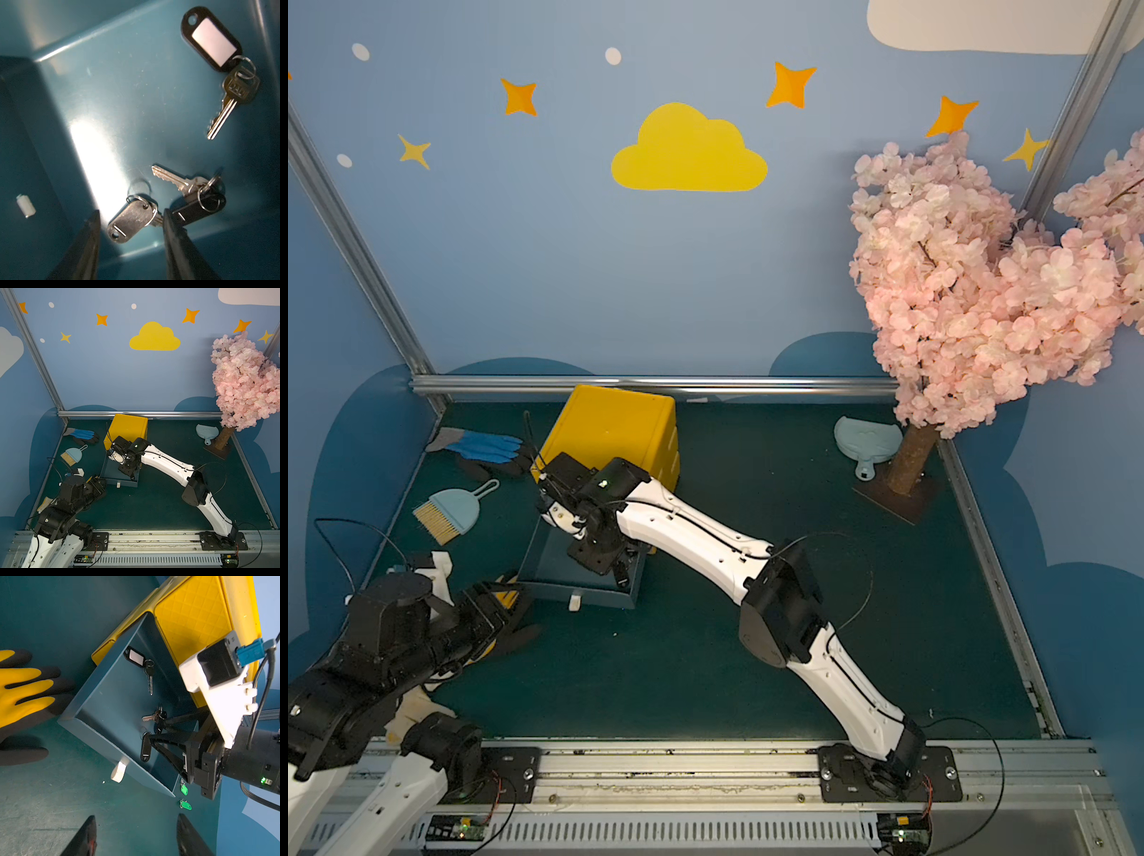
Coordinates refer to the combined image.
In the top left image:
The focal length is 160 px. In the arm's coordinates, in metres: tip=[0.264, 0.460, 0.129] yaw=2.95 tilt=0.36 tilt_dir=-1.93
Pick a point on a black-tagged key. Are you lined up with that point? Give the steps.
Black-tagged key: pixel (128, 221)
Spot straight below the gripper: (125, 193)
Gap right in the picture ≈ 0.003 m
Gap up in the picture ≈ -0.024 m
Picture right, in the arm's axes = (cos(yaw), sin(yaw)) = (cos(2.95), sin(2.95)) = (-0.982, 0.190)
Picture up, in the arm's axes = (-sin(yaw), cos(yaw)) = (-0.190, -0.982)
Move = gap right × picture right + gap up × picture up = 0.003 × (-0.982, 0.190) + (-0.024) × (-0.190, -0.982) = (0.002, 0.024) m
Goal = tip + move = (0.264, 0.460) + (0.002, 0.024) = (0.266, 0.484) m
Length of the move = √(0.002² + 0.024²) = 0.024 m
Lined up (within 0.02 m)? 0.024 ≥ 0.02, so no
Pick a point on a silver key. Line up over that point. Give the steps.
Silver key: pixel (170, 177)
Spot straight below the gripper: (125, 193)
Gap right in the picture ≈ 0.037 m
Gap up in the picture ≈ 0.013 m
Picture right, in the arm's axes = (cos(yaw), sin(yaw)) = (cos(2.95), sin(2.95)) = (-0.982, 0.190)
Picture up, in the arm's axes = (-sin(yaw), cos(yaw)) = (-0.190, -0.982)
Move = gap right × picture right + gap up × picture up = 0.037 × (-0.982, 0.190) + 0.013 × (-0.190, -0.982) = (-0.039, -0.006) m
Goal = tip + move = (0.264, 0.460) + (-0.039, -0.006) = (0.225, 0.454) m
Length of the move = √((-0.039)² + (-0.006)²) = 0.039 m
Lined up before the move (within 0.02 m)? 0.039 ≥ 0.02, so no
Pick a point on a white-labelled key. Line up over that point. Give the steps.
White-labelled key: pixel (241, 88)
Spot straight below the gripper: (125, 193)
Gap right in the picture ≈ 0.081 m
Gap up in the picture ≈ 0.079 m
Picture right, in the arm's axes = (cos(yaw), sin(yaw)) = (cos(2.95), sin(2.95)) = (-0.982, 0.190)
Picture up, in the arm's axes = (-sin(yaw), cos(yaw)) = (-0.190, -0.982)
Move = gap right × picture right + gap up × picture up = 0.081 × (-0.982, 0.190) + 0.079 × (-0.190, -0.982) = (-0.095, -0.062) m
Goal = tip + move = (0.264, 0.460) + (-0.095, -0.062) = (0.169, 0.398) m
Length of the move = √((-0.095)² + (-0.062)²) = 0.113 m
Lined up before the move (within 0.02 m)? 0.113 ≥ 0.02, so no
